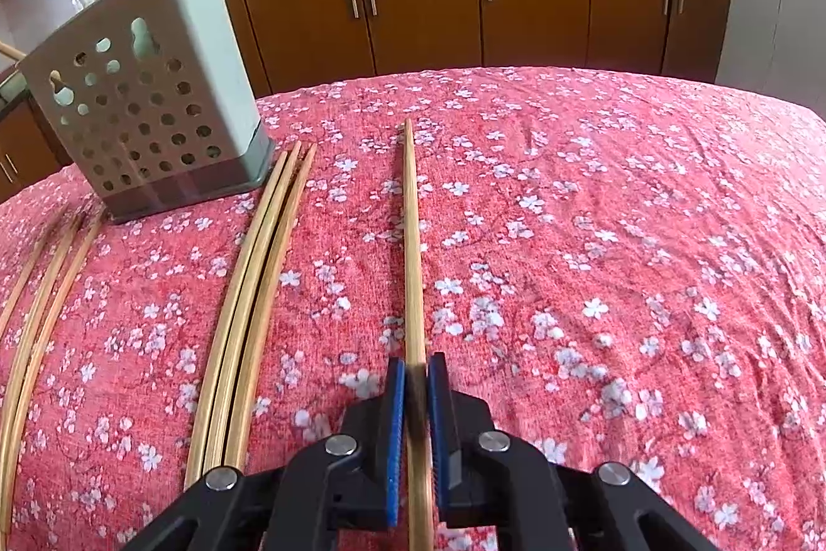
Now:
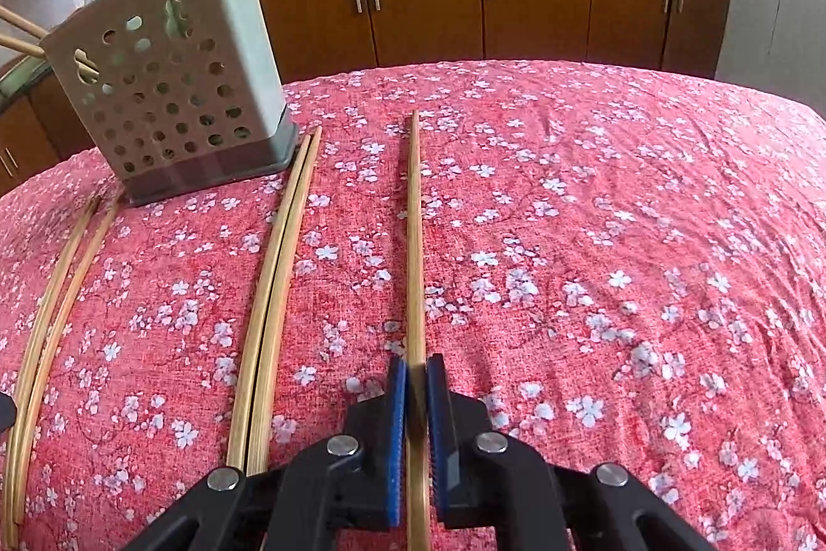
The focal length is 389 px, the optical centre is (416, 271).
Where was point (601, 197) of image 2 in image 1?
[581, 215]
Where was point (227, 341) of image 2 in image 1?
[191, 368]
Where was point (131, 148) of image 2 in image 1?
[109, 167]
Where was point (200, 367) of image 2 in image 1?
[165, 393]
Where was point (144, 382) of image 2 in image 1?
[115, 404]
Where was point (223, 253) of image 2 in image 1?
[192, 276]
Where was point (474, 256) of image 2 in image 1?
[438, 284]
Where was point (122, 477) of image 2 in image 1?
[96, 495]
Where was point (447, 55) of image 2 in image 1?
[440, 61]
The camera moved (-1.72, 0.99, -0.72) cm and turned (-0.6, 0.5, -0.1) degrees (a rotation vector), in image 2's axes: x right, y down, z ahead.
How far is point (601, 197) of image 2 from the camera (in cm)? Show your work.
In image 1: (581, 215)
Lens distortion: too large to triangulate
Depth: about 18.5 cm
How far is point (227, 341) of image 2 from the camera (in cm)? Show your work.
In image 1: (191, 368)
Lens distortion: too large to triangulate
Depth: about 14.7 cm
